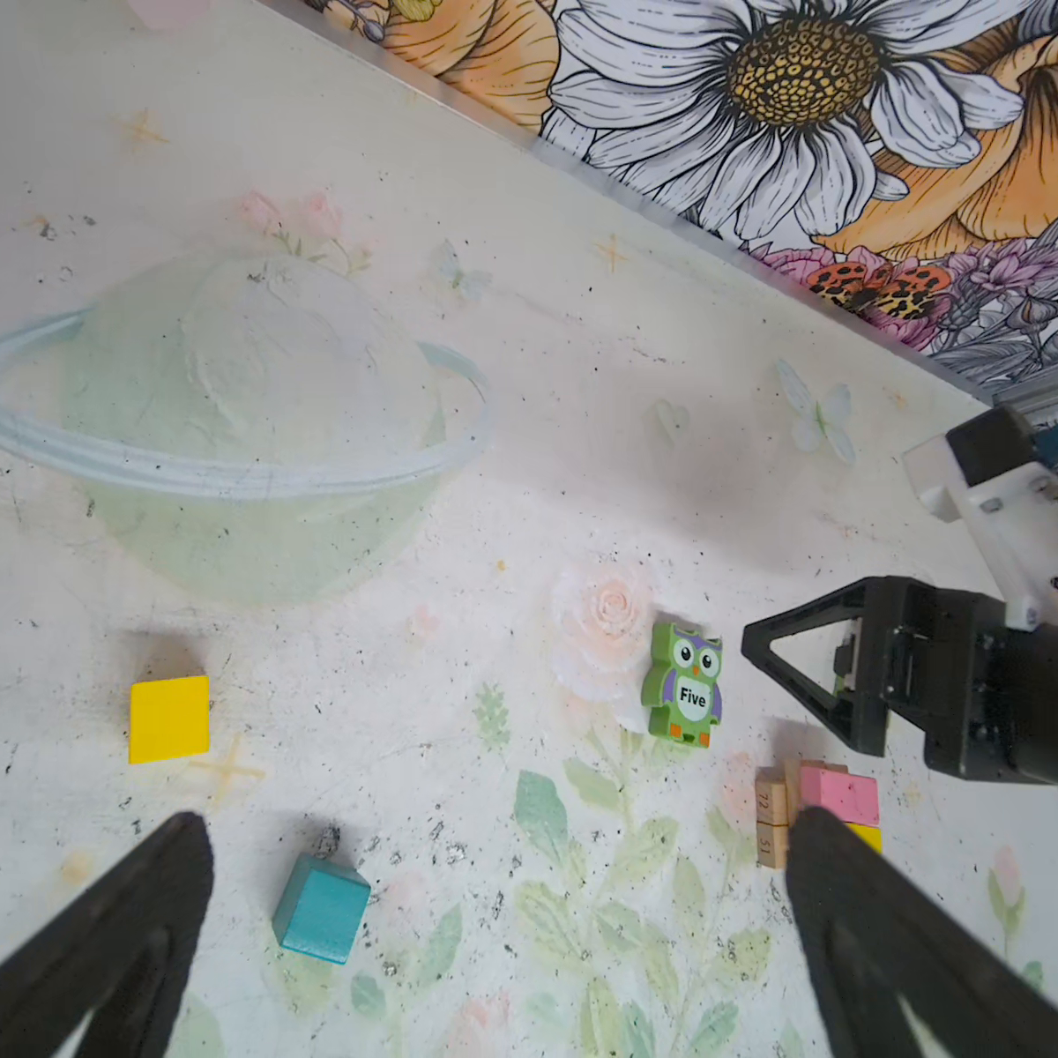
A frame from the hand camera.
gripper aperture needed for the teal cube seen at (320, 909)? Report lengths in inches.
That'd be about 1.4 inches.

